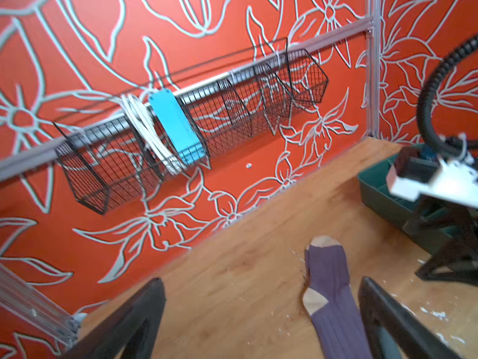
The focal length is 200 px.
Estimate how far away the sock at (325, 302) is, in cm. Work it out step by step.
Physical span ≈ 9.4 cm
Edge pixels: (305, 308), (352, 296)
Span in the image = √((352 − 305)² + (308 − 296)²) = 49 px
Distance = focal length × physical span ÷ span in the image = 200 × 9.4 ÷ 49 = 38.4 cm
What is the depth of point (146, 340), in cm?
8.2
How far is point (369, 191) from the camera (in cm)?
51.5
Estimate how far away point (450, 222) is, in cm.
26.9
